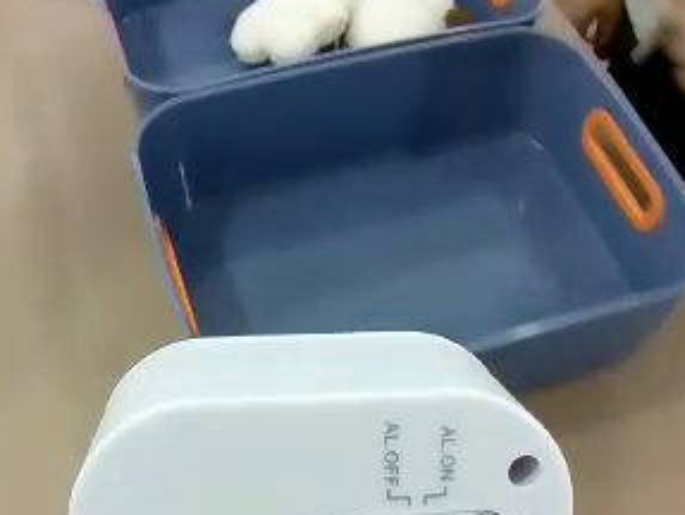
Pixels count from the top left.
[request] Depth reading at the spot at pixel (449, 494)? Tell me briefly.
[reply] It's roughly 10.3 cm from the lens.
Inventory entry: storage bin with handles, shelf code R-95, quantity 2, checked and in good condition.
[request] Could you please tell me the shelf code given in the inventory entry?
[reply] Shelf code R-95
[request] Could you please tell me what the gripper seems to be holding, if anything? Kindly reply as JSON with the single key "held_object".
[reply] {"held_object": "apparently a white rounded device marked AL.ON and AL.OFF"}
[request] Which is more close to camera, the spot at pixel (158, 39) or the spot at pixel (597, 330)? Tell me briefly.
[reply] It looks like the spot at pixel (597, 330) is nearer.
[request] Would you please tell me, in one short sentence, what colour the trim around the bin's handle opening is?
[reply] The trim around the handle opening is orange.
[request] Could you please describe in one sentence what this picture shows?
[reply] A white rounded device is close to the camera in front of an empty bin, with a second bin holding something white and fluffy behind it on a beige surface.
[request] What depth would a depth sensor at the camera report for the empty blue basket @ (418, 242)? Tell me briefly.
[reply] Approximately 53.5 cm.
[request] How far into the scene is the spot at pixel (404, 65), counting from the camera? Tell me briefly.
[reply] Approximately 50.8 cm.
